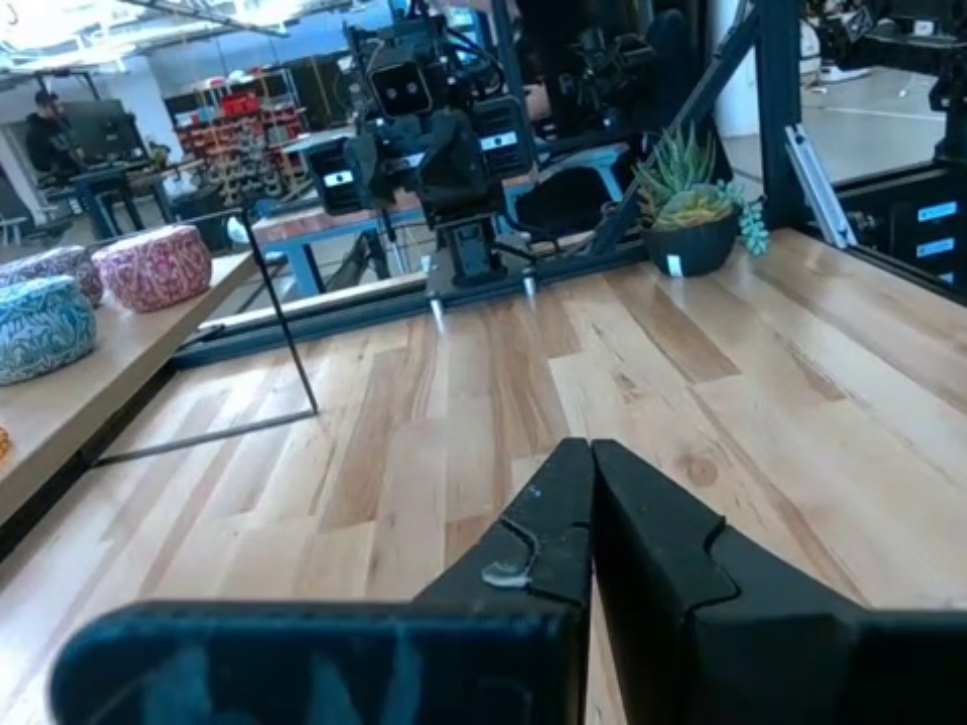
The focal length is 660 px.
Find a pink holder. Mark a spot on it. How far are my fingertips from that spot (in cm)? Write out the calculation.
Where the fingertips would meet: pixel (590, 484), depth ≈ 11.0 cm
Pink holder: pixel (156, 268), depth ≈ 38.8 cm
Forward = object depth - fingertip depth = 38.8 - 11.0 = 27.8 cm
Right of the fingertips ≈ -23.4 cm
Down from the fingertips ≈ -8.0 cm
Distance = √(forward² + right² + down²) = √(27.8² + (-23.4)² + (-8.0)²) = 37.2 cm
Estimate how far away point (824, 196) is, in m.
0.692
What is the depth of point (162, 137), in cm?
398.2
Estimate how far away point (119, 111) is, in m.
3.837
